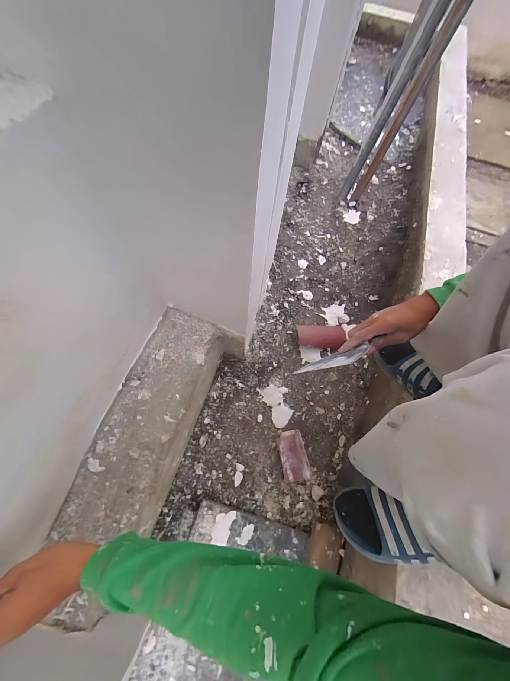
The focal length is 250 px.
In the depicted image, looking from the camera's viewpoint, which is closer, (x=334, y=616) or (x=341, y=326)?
(x=334, y=616)

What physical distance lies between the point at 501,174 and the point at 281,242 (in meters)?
2.012

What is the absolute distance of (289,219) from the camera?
0.935 metres

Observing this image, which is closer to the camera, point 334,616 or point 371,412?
point 334,616

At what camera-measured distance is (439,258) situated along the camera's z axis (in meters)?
0.679

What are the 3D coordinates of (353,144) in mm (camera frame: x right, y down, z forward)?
(395, -786, 1017)

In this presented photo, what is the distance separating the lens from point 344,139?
1.007 m

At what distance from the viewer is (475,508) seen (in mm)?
126

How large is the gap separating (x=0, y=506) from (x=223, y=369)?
52.1cm

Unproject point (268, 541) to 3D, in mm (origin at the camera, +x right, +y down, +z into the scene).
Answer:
(32, 482, 608)

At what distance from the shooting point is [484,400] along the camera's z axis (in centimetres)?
13.5

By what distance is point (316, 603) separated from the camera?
0.230 meters

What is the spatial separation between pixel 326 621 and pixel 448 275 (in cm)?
74.6

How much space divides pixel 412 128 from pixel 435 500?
58.65 inches

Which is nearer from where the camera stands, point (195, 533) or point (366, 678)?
point (366, 678)

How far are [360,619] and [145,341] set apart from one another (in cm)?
50.9

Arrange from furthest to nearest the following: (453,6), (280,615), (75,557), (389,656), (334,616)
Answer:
1. (453,6)
2. (75,557)
3. (280,615)
4. (334,616)
5. (389,656)

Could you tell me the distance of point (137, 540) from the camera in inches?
13.19

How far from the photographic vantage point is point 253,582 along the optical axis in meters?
0.265

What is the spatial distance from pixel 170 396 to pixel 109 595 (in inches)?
12.02

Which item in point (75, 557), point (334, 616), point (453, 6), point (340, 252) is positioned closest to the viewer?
point (334, 616)

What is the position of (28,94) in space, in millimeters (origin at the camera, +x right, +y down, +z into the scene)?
(-202, -220, 226)

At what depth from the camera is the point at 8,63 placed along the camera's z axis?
0.226 metres
